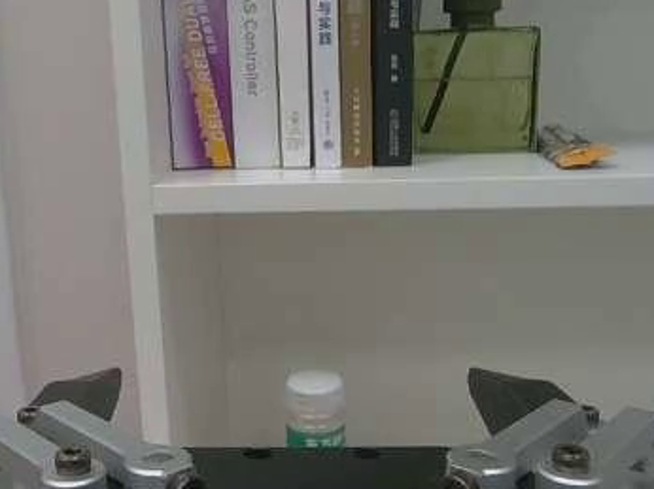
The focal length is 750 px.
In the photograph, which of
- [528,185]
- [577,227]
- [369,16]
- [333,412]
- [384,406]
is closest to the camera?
[528,185]

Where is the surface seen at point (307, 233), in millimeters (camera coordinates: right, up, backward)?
(-20, 11, -695)

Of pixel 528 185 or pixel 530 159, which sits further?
pixel 530 159

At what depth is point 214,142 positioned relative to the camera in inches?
19.51

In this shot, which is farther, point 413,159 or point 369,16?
point 413,159

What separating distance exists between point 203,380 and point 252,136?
0.219 metres

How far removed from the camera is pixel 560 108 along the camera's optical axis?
2.185 ft

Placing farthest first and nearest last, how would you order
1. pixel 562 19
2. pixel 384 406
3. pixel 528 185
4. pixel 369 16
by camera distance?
pixel 384 406 > pixel 562 19 > pixel 369 16 > pixel 528 185

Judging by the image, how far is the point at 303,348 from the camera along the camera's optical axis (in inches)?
28.44

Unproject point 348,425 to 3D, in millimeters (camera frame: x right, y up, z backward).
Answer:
(20, -177, -742)

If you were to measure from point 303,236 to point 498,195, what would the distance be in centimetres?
28.1

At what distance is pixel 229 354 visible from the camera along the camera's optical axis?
0.725 metres

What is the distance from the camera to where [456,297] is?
70.9 centimetres

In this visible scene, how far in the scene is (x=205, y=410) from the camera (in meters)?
0.611

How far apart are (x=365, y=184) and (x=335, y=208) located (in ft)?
0.076

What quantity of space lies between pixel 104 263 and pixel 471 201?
0.406m

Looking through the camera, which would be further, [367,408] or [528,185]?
[367,408]

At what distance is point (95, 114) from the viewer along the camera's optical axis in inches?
26.65

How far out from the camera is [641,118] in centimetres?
66.7

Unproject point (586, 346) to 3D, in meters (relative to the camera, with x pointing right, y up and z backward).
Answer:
(0.240, -0.094, -0.720)

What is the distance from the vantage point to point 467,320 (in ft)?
2.343

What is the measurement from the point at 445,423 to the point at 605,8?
0.405 meters

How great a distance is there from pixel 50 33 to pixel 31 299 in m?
0.263
